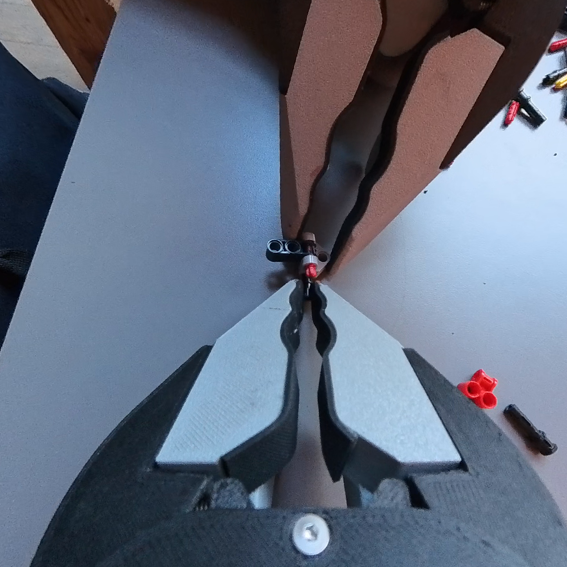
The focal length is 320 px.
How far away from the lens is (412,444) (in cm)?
6.2

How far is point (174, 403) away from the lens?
0.076 meters

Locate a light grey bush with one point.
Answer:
(308, 259)

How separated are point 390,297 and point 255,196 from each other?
3.53 inches

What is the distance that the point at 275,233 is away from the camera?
0.169 meters

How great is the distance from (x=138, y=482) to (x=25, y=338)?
0.128 metres

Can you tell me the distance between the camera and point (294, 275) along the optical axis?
6.31 inches

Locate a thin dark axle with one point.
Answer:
(306,287)

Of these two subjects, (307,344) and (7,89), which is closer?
(307,344)

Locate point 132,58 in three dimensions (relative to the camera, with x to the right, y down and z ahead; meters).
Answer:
(-0.087, -0.130, 0.211)

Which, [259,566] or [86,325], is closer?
[259,566]

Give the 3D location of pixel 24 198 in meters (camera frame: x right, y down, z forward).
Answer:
(-0.142, -0.045, 0.195)

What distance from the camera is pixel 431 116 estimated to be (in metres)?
0.122

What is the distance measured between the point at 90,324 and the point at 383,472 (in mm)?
145

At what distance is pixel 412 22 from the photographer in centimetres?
13.1

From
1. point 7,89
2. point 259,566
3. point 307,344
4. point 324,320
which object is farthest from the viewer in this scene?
point 7,89

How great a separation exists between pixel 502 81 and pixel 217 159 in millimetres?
134

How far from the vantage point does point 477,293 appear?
15.5 centimetres

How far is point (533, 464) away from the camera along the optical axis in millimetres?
125
